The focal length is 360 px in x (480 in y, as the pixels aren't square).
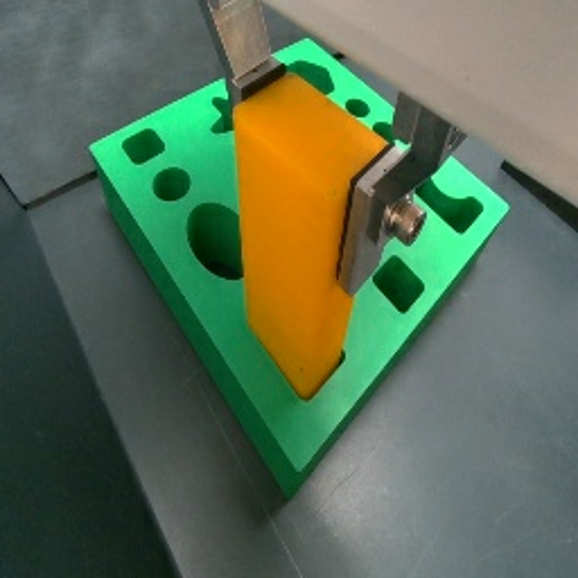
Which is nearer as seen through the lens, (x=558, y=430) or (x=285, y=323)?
(x=285, y=323)

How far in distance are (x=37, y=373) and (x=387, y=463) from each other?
20.4 cm

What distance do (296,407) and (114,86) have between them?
0.907 feet

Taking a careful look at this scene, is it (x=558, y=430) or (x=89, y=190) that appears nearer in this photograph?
(x=558, y=430)

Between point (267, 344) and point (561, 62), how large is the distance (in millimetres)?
151

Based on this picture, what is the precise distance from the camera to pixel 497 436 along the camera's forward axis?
238mm

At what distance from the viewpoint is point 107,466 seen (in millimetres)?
190

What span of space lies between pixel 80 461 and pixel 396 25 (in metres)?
0.188

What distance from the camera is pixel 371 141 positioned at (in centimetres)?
11.4

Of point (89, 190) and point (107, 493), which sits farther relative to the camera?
point (89, 190)

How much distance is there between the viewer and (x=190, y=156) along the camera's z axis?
0.258 m

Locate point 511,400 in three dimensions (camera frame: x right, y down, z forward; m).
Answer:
(0.165, 0.059, 0.252)

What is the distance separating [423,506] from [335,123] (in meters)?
0.183

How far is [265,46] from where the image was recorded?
0.129m

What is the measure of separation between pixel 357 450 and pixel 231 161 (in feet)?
0.573

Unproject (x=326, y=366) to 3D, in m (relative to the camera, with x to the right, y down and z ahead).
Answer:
(0.023, 0.029, 0.181)

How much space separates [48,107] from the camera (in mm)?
292

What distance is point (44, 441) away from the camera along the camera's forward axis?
0.154 m

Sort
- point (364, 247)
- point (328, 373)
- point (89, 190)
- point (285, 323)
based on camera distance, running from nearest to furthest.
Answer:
1. point (364, 247)
2. point (285, 323)
3. point (328, 373)
4. point (89, 190)

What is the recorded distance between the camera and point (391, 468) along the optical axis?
0.223 m

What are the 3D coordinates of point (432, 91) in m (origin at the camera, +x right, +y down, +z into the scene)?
(0.030, -0.030, 0.070)

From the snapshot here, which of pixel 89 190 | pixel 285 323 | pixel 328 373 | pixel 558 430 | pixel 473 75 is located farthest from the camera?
pixel 89 190

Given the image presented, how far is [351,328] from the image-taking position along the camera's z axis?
205 mm
